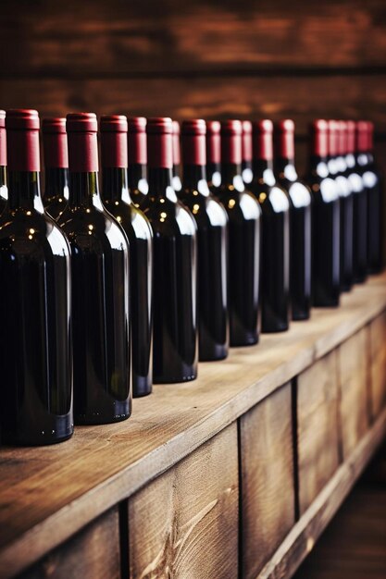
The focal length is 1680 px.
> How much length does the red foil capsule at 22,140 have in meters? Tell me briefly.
It's about 0.06 m long.
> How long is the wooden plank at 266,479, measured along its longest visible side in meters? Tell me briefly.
Looks like 0.22 m.
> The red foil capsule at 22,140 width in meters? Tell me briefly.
It measures about 0.03 m.
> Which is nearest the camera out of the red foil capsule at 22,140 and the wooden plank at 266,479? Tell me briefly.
The red foil capsule.
